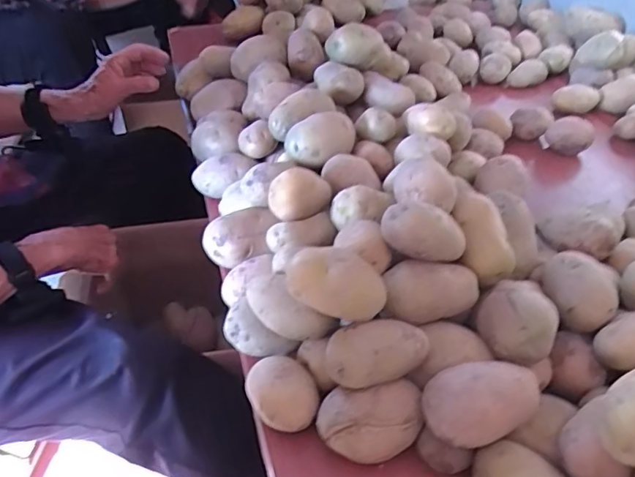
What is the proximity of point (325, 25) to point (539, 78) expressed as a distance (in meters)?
0.380

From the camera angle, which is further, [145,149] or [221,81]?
[145,149]

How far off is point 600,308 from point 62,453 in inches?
32.27

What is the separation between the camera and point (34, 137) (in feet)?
2.403

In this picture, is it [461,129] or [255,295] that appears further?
[461,129]

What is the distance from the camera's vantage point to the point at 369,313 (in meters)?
0.389

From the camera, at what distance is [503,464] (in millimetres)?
339

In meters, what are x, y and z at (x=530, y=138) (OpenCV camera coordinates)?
(0.303, -0.142, 0.715)

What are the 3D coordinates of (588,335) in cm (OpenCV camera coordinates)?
(22.1, 7.9, 41.0)

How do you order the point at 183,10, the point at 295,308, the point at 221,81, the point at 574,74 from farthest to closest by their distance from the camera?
1. the point at 183,10
2. the point at 574,74
3. the point at 221,81
4. the point at 295,308

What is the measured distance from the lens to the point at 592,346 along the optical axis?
400mm

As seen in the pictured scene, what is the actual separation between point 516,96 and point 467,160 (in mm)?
323

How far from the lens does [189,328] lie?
0.866 m

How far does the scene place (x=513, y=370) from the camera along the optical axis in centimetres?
35.7

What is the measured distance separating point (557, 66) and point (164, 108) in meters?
0.825

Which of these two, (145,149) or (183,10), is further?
(183,10)

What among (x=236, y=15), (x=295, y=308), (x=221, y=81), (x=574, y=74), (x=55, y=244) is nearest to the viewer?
(x=295, y=308)

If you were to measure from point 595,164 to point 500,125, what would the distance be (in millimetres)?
134

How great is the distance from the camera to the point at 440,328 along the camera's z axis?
415 mm

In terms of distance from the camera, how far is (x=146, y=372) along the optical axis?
1.708 feet

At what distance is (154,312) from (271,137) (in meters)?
0.444

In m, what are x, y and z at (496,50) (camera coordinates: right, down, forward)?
(0.304, -0.320, 0.854)

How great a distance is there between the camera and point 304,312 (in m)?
0.401
